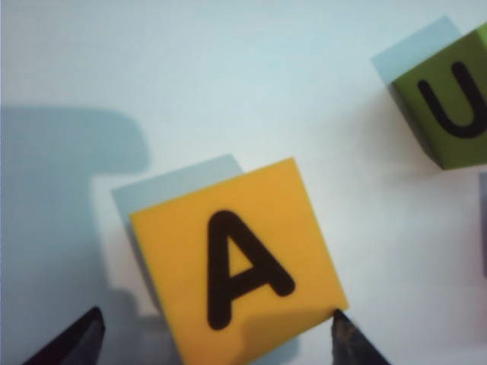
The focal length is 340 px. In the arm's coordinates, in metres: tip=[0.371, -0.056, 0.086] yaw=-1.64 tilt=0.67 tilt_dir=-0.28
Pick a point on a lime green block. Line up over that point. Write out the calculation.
Lime green block: pixel (444, 91)
Where the gripper would land: (216, 321)
Gap right in the picture ~ 0.090 m
Gap up in the picture ~ 0.083 m
Picture right, in the arm's axes = (cos(yaw), sin(yaw)) = (cos(-1.64), sin(-1.64)) = (-0.069, -0.998)
Picture up, in the arm's axes = (-sin(yaw), cos(yaw)) = (0.998, -0.069)
Move = gap right * picture right + gap up * picture up = 0.090 * (-0.069, -0.998) + 0.083 * (0.998, -0.069) = (0.077, -0.096) m
Goal = tip + move = (0.371, -0.056) + (0.077, -0.096) = (0.448, -0.152) m
Length of the move = sqrt(0.077**2 + (-0.096)**2) = 0.123 m
Lined up already (within 0.02 m)? 0.123 >= 0.02, so no
